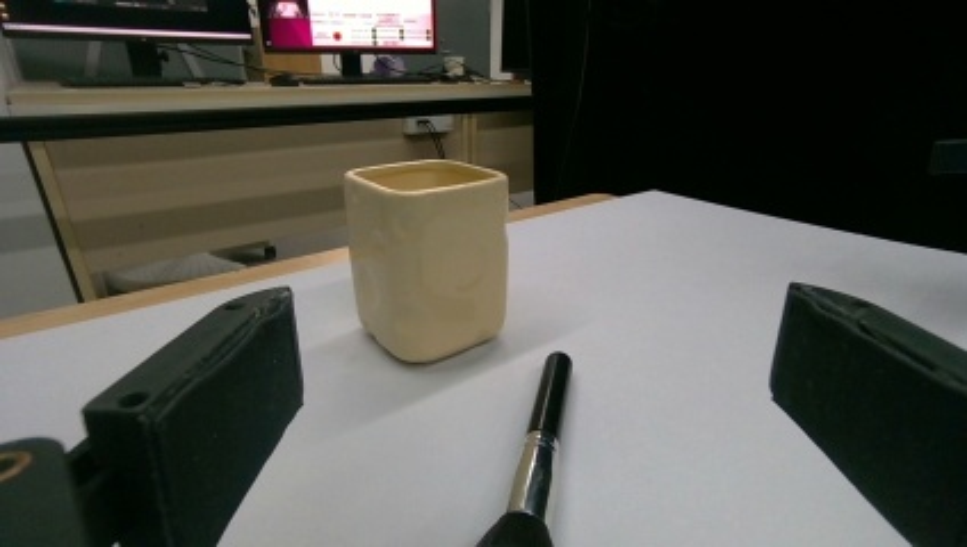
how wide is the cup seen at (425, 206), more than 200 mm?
No

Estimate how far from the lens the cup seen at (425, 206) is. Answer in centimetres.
26.6 cm, roughly.

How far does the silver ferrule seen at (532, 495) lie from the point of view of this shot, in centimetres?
Maybe 19.5 cm.

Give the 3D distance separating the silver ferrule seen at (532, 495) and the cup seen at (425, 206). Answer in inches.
Roughly 6.0 in.

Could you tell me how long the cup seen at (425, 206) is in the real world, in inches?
5.5 in.

